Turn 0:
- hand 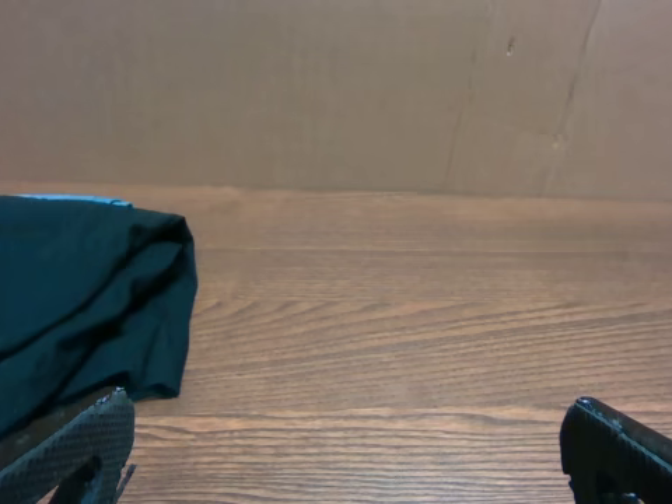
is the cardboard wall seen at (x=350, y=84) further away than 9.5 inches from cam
Yes

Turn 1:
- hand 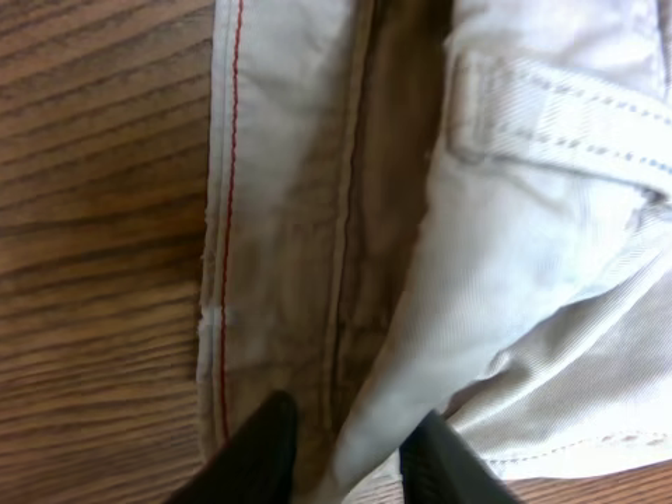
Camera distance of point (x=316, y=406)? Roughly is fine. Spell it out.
Five inches

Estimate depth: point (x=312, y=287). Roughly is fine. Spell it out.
Five inches

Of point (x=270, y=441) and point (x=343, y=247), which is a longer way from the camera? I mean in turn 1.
Point (x=343, y=247)

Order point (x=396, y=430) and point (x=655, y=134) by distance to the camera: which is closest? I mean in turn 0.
Point (x=396, y=430)

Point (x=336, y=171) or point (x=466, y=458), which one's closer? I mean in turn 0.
Point (x=466, y=458)

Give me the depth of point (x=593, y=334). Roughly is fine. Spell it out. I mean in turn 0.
Fifteen inches

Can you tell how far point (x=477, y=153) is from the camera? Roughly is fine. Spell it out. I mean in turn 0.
Twenty-four inches

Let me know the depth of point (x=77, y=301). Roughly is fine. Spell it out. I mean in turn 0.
Twelve inches

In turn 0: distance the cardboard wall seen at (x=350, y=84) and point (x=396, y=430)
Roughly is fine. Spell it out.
Seventeen inches

